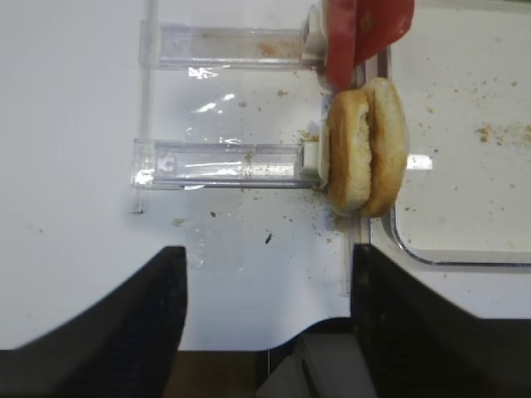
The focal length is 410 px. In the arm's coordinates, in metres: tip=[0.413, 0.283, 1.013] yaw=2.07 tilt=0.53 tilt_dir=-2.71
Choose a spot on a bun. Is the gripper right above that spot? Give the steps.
Bun: pixel (349, 176)
Spot straight below the gripper: (255, 255)
Gap right in the picture ~ 0.055 m
Gap up in the picture ~ 0.049 m
Picture right, in the arm's axes = (cos(yaw), sin(yaw)) = (cos(2.07), sin(2.07)) = (-0.479, 0.878)
Picture up, in the arm's axes = (-sin(yaw), cos(yaw)) = (-0.878, -0.479)
Move = gap right * picture right + gap up * picture up = 0.055 * (-0.479, 0.878) + 0.049 * (-0.878, -0.479) = (-0.069, 0.025) m
New position = tip + move = (0.413, 0.283) + (-0.069, 0.025) = (0.344, 0.308) m
Distance to move = sqrt((-0.069)**2 + 0.025**2) = 0.073 m
Lined up (within 0.02 m)? 0.073 >= 0.02, so no
